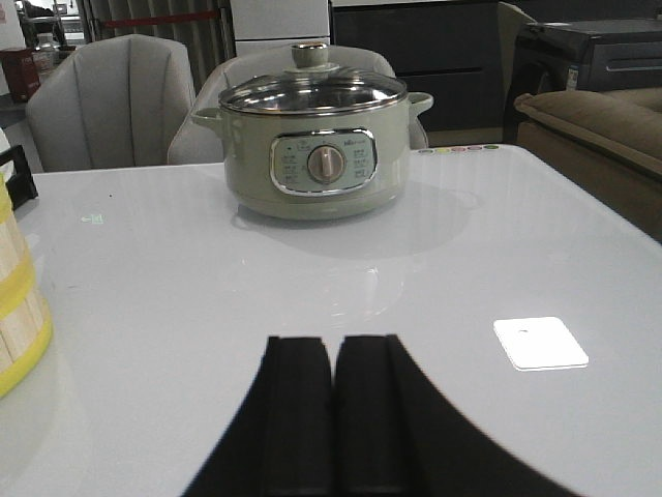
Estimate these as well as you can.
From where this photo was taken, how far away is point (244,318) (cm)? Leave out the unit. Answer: 44.9
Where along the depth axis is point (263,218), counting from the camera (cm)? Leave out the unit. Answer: 64.7
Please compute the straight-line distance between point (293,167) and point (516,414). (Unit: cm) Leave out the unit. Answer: 33.9
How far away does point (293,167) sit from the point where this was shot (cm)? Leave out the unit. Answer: 56.4
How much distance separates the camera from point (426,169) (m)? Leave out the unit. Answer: 0.795
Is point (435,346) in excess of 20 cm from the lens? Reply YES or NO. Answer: YES.
